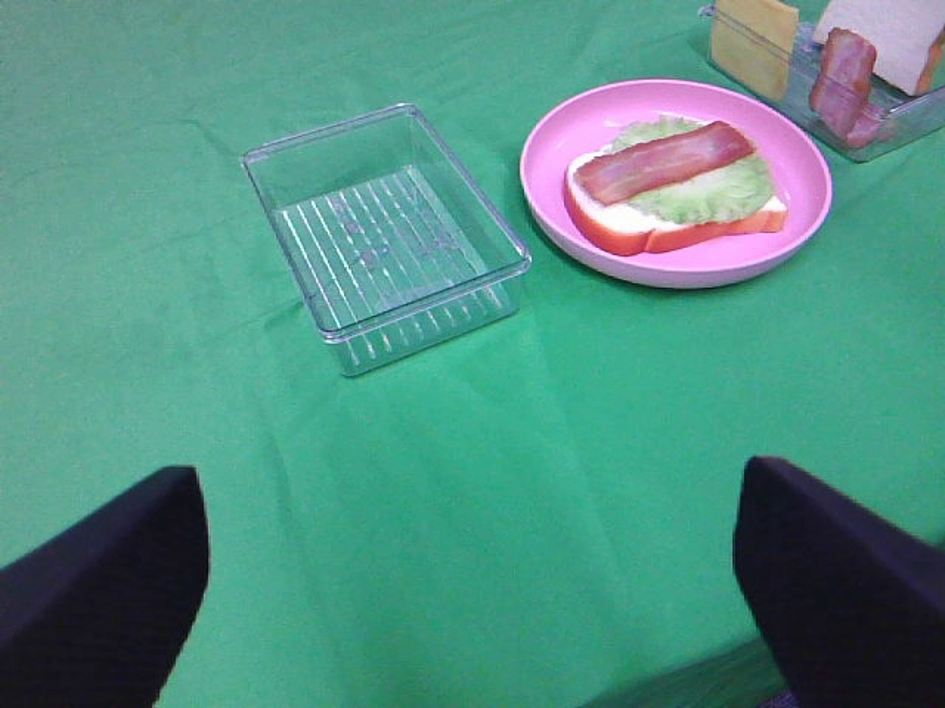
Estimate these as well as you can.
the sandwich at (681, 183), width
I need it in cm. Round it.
14
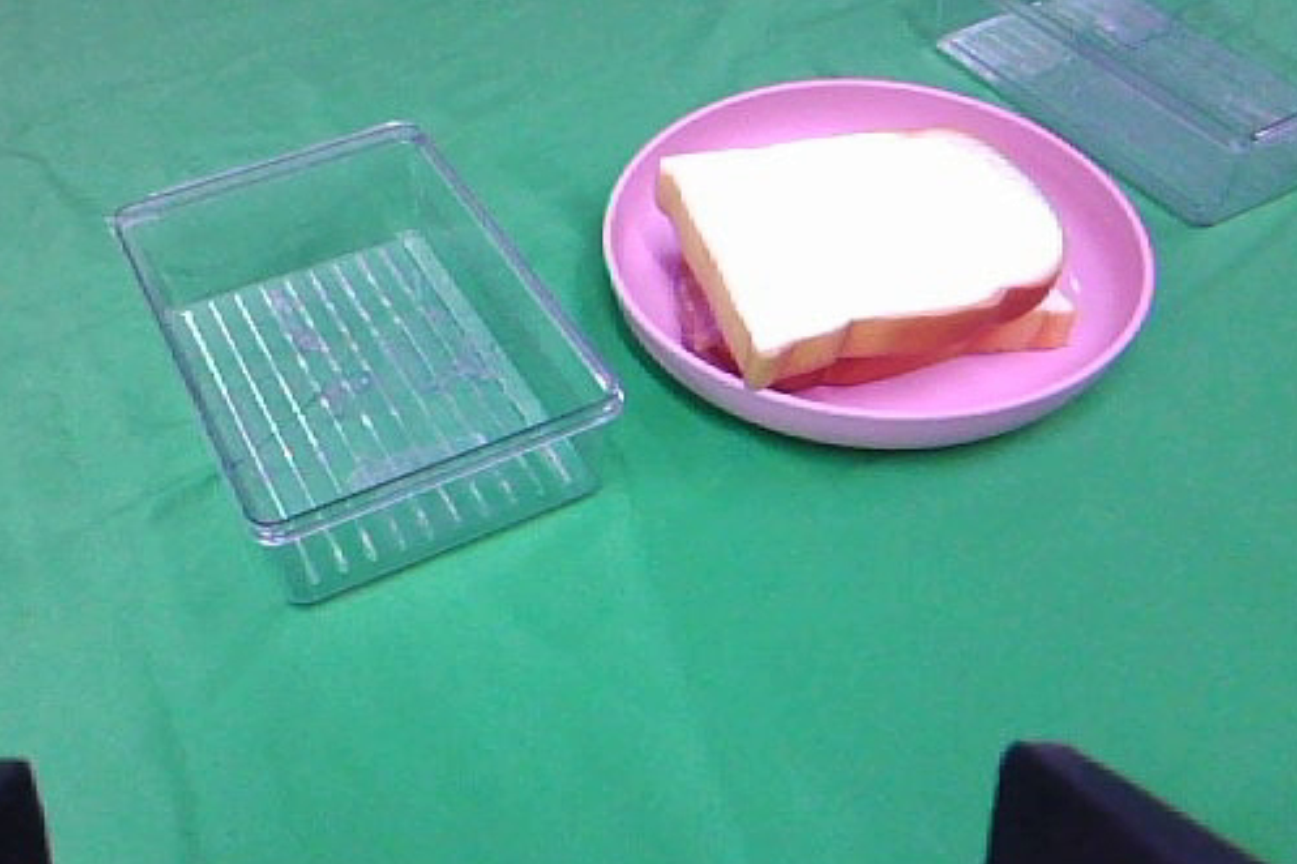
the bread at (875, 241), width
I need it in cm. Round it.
14
